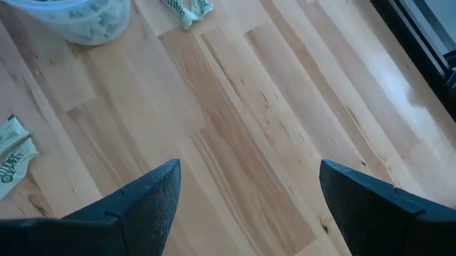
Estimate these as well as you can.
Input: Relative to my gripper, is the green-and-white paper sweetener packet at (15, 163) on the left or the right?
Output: Left.
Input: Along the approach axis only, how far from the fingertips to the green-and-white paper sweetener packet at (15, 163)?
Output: Estimated 9.7 cm.
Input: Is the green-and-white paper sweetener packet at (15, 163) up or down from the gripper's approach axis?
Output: Shift down.
